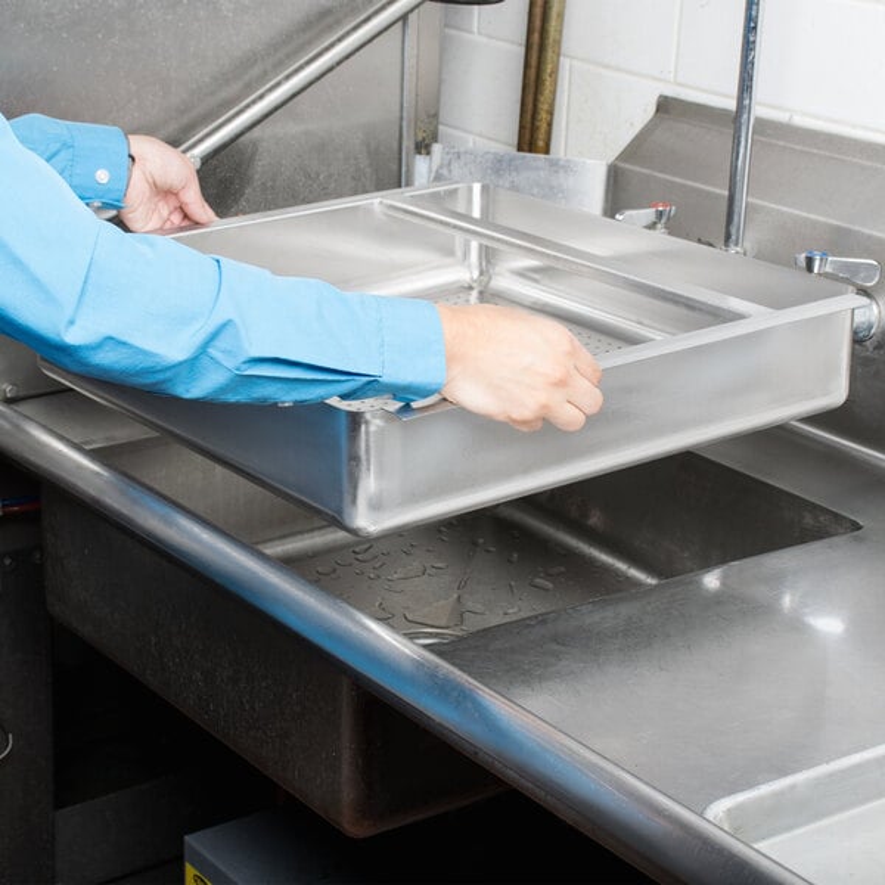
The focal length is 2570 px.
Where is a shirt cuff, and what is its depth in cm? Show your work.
Location: (412, 348)
Edge pixels: (406, 298), (419, 398)
Span in the image = √((419 − 406)² + (398 − 298)²) = 101 px
Physical span ≈ 8.0 cm
Depth = focal length × physical span ÷ span in the image = 2570 × 8.0 ÷ 101 = 203.6 cm
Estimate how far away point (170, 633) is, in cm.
240.3
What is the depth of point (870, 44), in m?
2.531
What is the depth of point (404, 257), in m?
2.592
